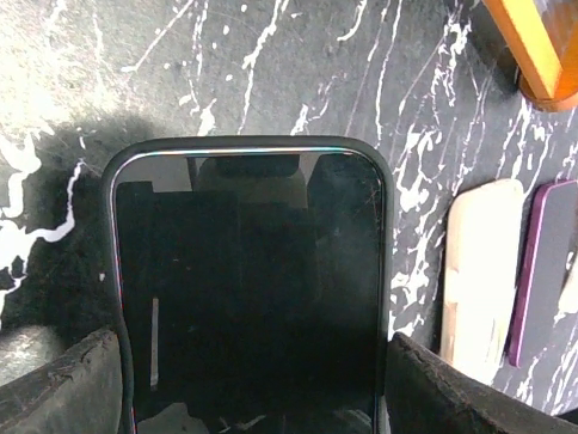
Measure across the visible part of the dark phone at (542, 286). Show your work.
Real size ≈ 14.7 cm
Edge pixels: (530, 359), (562, 180)
Size in the image = sqrt((562 - 530)^2 + (359 - 180)^2) = 182 px
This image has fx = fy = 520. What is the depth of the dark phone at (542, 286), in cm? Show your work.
Depth = focal length * real size / size in the image = 520 * 14.7 / 182 = 42.0 cm
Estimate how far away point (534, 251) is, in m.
0.379
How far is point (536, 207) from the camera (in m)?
0.370
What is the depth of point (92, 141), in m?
0.151
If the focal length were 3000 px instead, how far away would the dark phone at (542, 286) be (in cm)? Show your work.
Depth = focal length * real size / size in the image = 3000 * 14.7 / 182 = 242.3 cm
